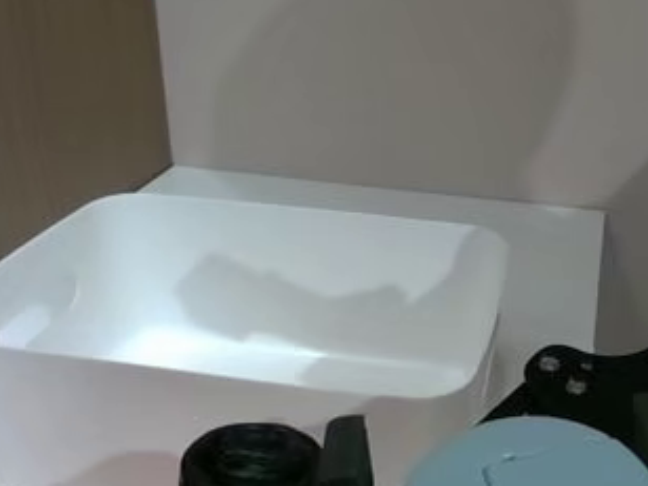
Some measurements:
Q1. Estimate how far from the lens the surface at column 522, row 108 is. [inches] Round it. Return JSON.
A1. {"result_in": 31}

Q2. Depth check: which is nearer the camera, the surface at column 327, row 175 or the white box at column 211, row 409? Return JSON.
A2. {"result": "white box at column 211, row 409"}

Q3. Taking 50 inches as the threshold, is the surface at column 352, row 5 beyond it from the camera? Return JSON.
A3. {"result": false}

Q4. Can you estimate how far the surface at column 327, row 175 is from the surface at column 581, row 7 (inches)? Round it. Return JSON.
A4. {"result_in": 13}

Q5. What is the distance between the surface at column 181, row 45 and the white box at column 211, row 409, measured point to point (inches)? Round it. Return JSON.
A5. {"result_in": 22}

